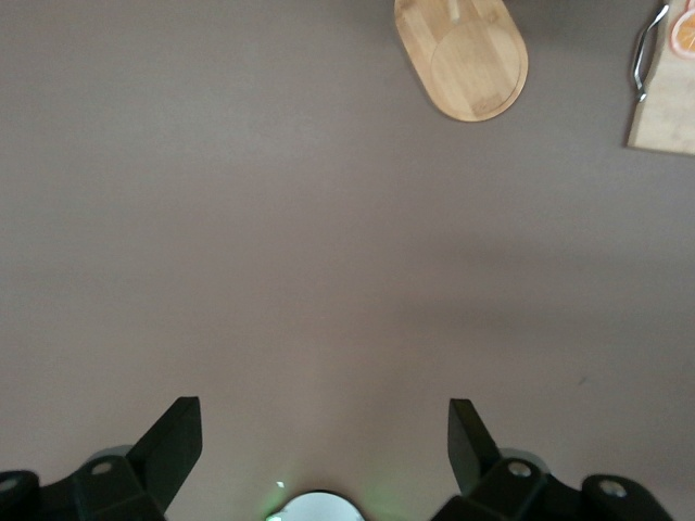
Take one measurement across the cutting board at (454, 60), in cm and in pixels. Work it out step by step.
Physical size ≈ 15.4 cm
Edge pixels: (412, 60), (527, 60)
Size in the image = 527 - 412 = 115 px
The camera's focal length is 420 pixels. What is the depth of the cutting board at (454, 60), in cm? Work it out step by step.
Depth = focal length × physical size / size in the image = 420 × 15.4 / 115 = 56.2 cm
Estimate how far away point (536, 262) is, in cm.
62.0
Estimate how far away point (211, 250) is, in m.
0.642
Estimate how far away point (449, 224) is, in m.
0.616
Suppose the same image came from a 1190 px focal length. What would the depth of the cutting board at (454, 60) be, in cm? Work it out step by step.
Depth = focal length × physical size / size in the image = 1190 × 15.4 / 115 = 159.4 cm
